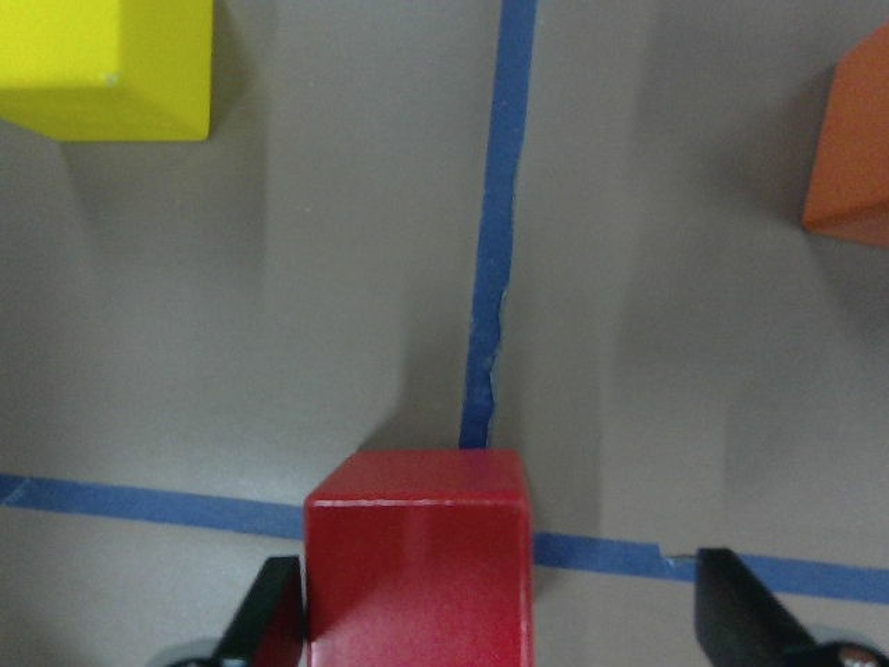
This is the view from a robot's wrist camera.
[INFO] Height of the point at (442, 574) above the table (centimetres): 4.9
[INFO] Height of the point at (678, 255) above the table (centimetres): 0.0
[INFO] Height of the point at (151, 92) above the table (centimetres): 3.5
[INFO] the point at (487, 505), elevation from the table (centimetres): 4.8
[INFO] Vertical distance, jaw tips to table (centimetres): 2.6
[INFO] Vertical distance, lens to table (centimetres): 18.5
